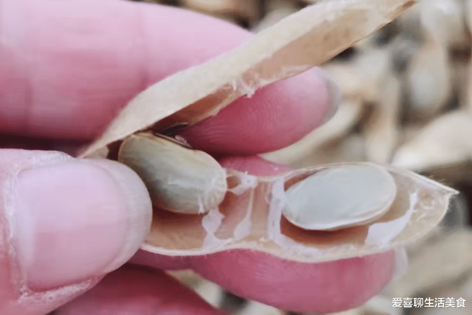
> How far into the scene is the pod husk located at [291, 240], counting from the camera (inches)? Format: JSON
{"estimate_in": 2.9}
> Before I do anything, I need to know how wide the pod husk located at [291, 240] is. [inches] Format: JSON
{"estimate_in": 0.4}
